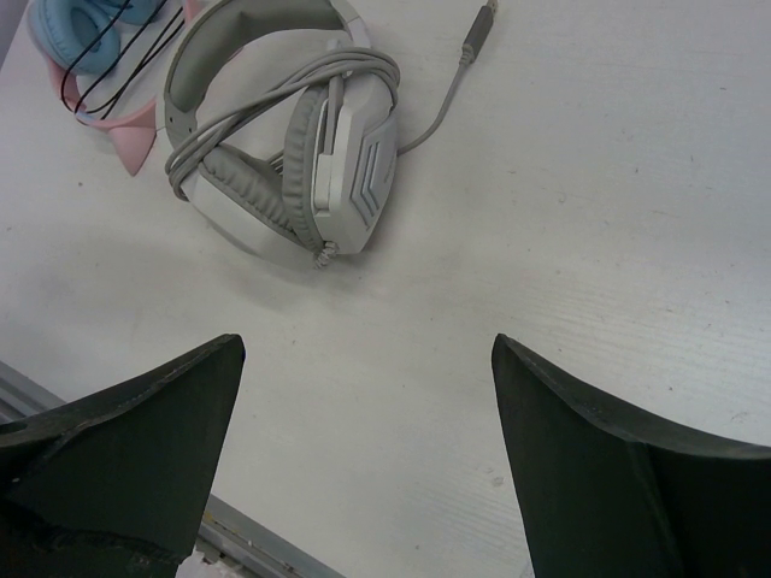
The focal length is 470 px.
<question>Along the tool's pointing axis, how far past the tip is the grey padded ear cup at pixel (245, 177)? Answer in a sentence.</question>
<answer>The along-axis distance from the fingertips to the grey padded ear cup at pixel (245, 177) works out to 6.6 inches.</answer>
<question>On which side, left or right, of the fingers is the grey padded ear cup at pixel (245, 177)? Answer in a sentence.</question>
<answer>Relative to the end effector, the grey padded ear cup at pixel (245, 177) falls on the left.</answer>
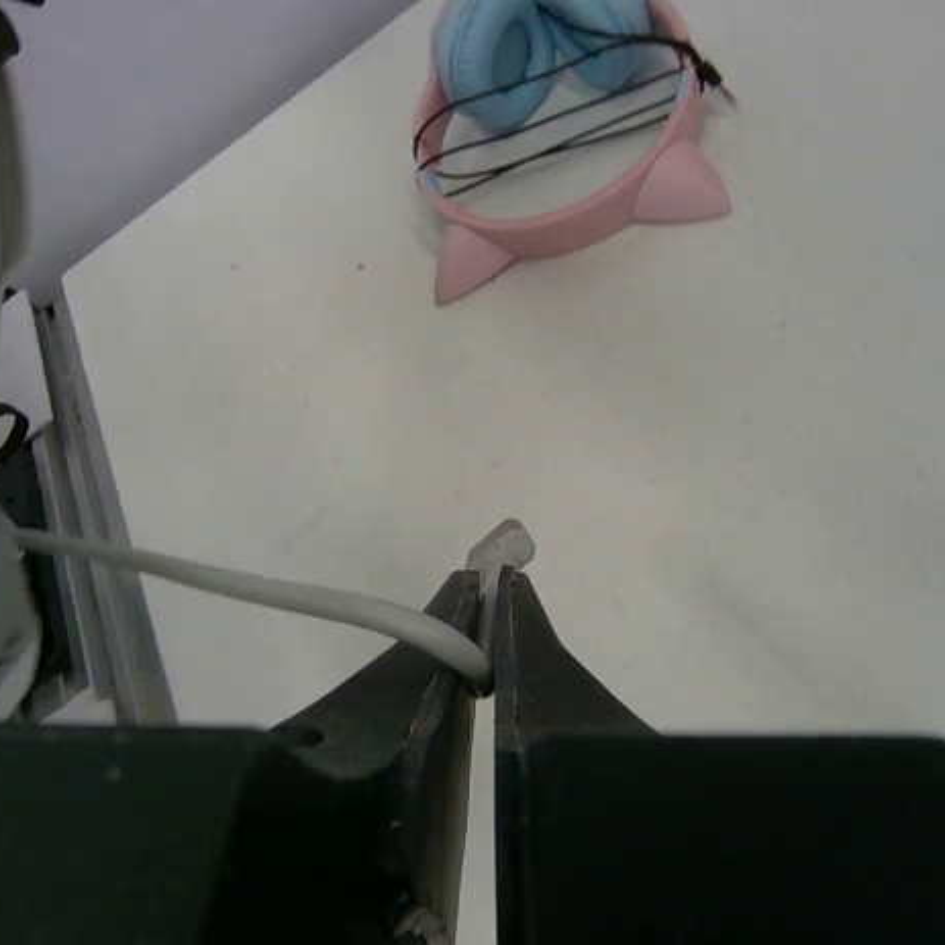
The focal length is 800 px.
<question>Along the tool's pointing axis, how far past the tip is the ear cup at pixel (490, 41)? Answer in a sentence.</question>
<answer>The along-axis distance from the fingertips to the ear cup at pixel (490, 41) works out to 16.9 inches.</answer>
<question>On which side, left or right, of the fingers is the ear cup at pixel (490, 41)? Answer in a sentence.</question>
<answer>Relative to the end effector, the ear cup at pixel (490, 41) falls on the left.</answer>
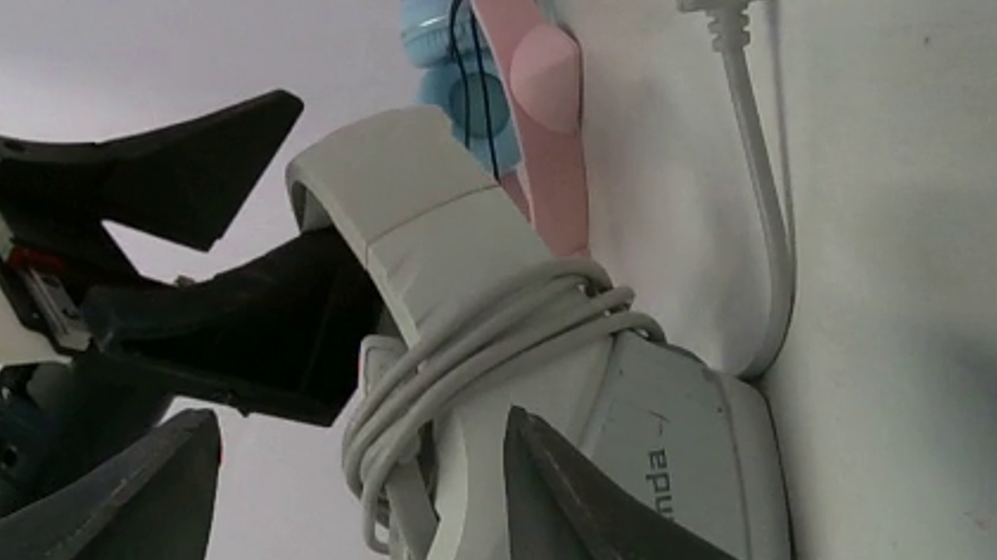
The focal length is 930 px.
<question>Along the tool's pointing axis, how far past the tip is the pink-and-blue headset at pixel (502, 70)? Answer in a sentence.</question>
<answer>The along-axis distance from the fingertips to the pink-and-blue headset at pixel (502, 70) works out to 11.4 inches.</answer>
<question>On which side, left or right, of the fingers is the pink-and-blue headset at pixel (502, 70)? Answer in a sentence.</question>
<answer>Relative to the end effector, the pink-and-blue headset at pixel (502, 70) falls on the right.</answer>
